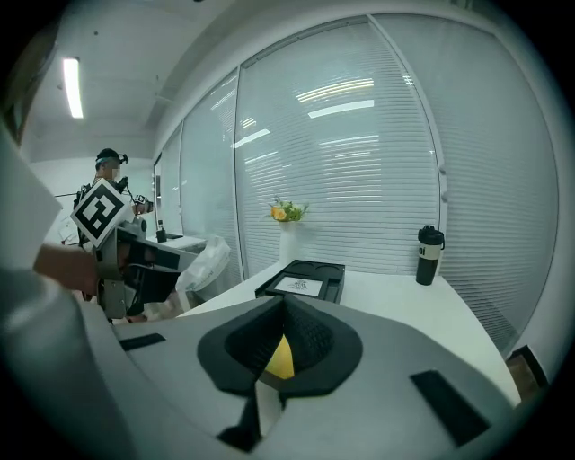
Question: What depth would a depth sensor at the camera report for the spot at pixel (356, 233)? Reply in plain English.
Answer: About 554 mm.

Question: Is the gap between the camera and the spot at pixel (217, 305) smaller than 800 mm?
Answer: yep

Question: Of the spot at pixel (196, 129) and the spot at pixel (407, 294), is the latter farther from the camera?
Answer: nope

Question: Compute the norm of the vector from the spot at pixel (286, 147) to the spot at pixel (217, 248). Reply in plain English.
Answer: They're about 673 mm apart.

